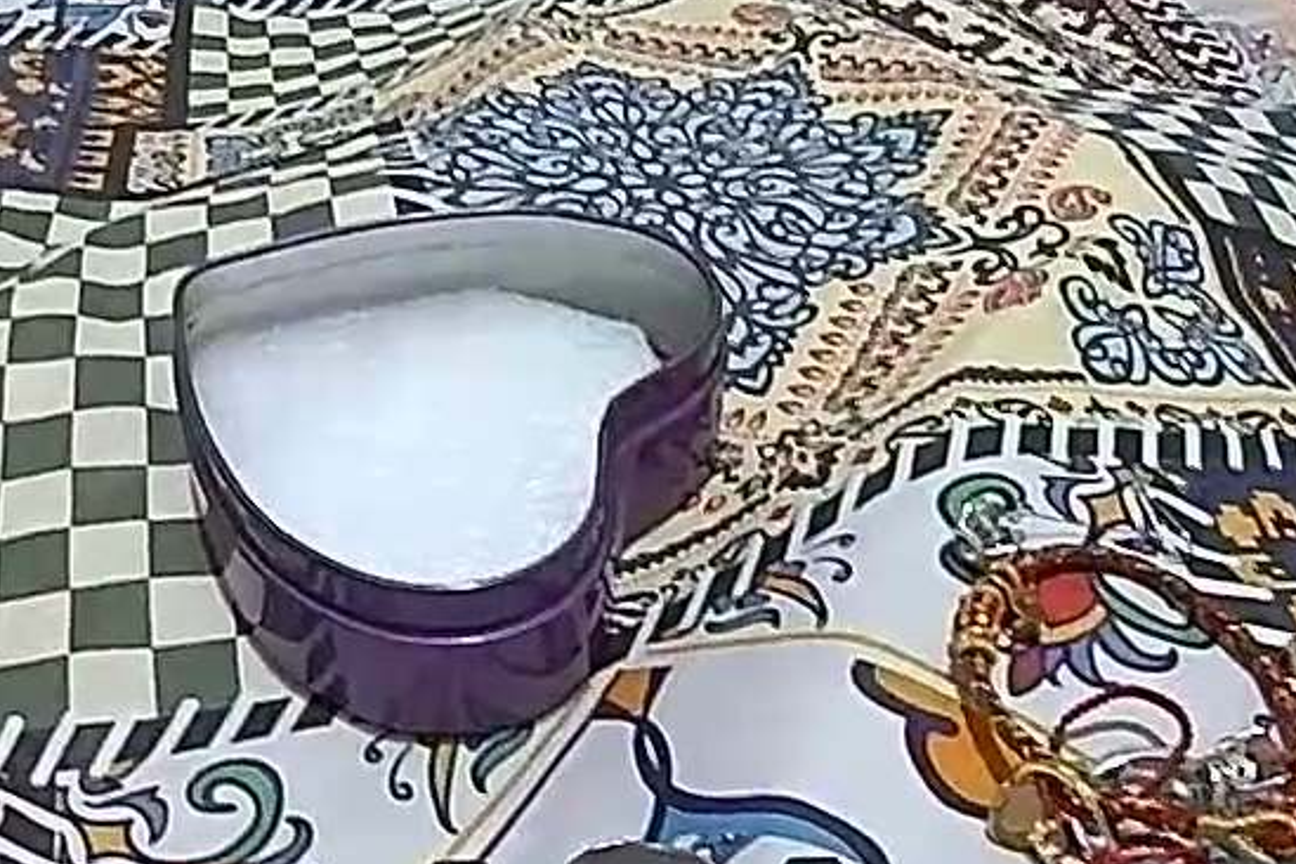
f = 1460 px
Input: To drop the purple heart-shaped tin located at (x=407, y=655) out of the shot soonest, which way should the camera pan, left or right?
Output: right
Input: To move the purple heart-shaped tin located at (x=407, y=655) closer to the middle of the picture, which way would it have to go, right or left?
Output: right
